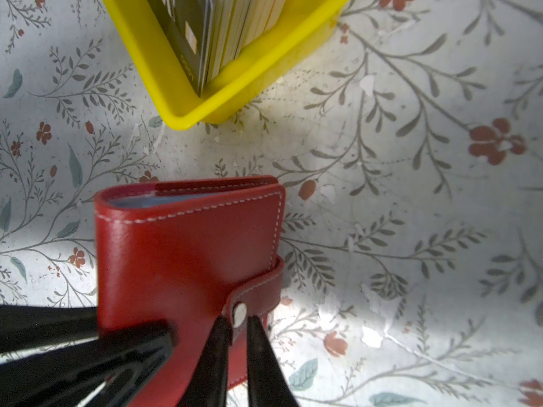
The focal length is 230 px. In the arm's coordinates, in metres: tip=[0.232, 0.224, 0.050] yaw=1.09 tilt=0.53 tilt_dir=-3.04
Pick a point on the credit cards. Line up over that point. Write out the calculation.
Credit cards: at (206, 35)
Going straight down, the gripper lands at: (245, 325)
Error right in the image ≈ -0.018 m
Error up in the image ≈ 0.116 m
Image right, in the arm's axes = (cos(yaw), sin(yaw)) = (cos(1.09), sin(1.09)) = (0.462, 0.887)
Image up, in the arm's axes = (-sin(yaw), cos(yaw)) = (-0.887, 0.462)
Move = error right × image right + error up × image up = -0.018 × (0.462, 0.887) + 0.116 × (-0.887, 0.462) = (-0.111, 0.038) m
Target = tip + move = (0.232, 0.224) + (-0.111, 0.038) = (0.121, 0.262) m
Length of the move = √((-0.111)² + 0.038²) = 0.117 m
Lined up already (within 0.02 m)? 0.117 ≥ 0.02, so no
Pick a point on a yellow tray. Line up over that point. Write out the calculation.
Yellow tray: at (192, 116)
Going straight down, the gripper lands at: (245, 325)
Error right in the image ≈ -0.022 m
Error up in the image ≈ 0.082 m
Image right, in the arm's axes = (cos(yaw), sin(yaw)) = (cos(1.09), sin(1.09)) = (0.462, 0.887)
Image up, in the arm's axes = (-sin(yaw), cos(yaw)) = (-0.887, 0.462)
Move = error right × image right + error up × image up = -0.022 × (0.462, 0.887) + 0.082 × (-0.887, 0.462) = (-0.083, 0.018) m
Target = tip + move = (0.232, 0.224) + (-0.083, 0.018) = (0.149, 0.242) m
Length of the move = √((-0.083)² + 0.018²) = 0.085 m
Lined up already (within 0.02 m)? 0.085 ≥ 0.02, so no
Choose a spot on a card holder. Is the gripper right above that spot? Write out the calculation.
Card holder: at (186, 253)
Going straight down, the gripper lands at: (245, 325)
Error right in the image ≈ -0.013 m
Error up in the image ≈ 0.034 m
Image right, in the arm's axes = (cos(yaw), sin(yaw)) = (cos(1.09), sin(1.09)) = (0.462, 0.887)
Image up, in the arm's axes = (-sin(yaw), cos(yaw)) = (-0.887, 0.462)
Move = error right × image right + error up × image up = -0.013 × (0.462, 0.887) + 0.034 × (-0.887, 0.462) = (-0.036, 0.004) m
Target = tip + move = (0.232, 0.224) + (-0.036, 0.004) = (0.196, 0.228) m
Length of the move = √((-0.036)² + 0.004²) = 0.036 m
Lined up (within 0.02 m)? 0.036 ≥ 0.02, so no
